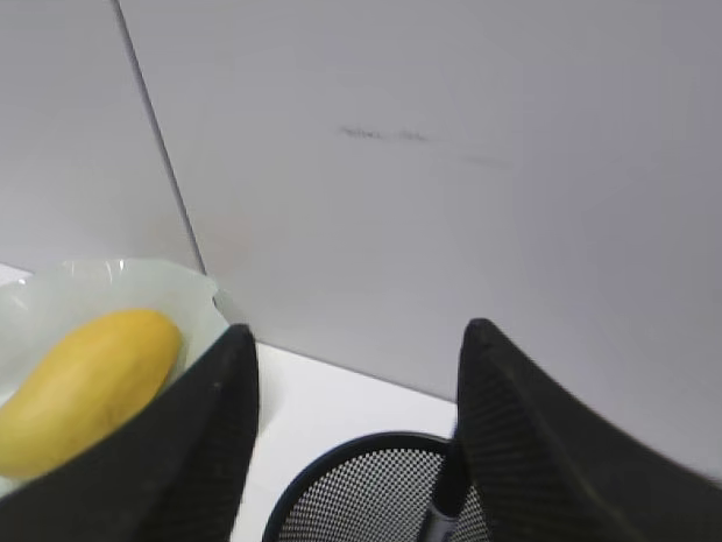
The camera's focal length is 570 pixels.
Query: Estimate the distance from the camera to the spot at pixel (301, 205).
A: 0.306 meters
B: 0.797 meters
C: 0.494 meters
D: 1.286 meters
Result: A
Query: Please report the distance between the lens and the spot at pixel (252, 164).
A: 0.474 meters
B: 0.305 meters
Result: B
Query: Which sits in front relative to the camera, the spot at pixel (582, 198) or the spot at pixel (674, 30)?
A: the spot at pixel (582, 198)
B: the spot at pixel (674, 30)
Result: B
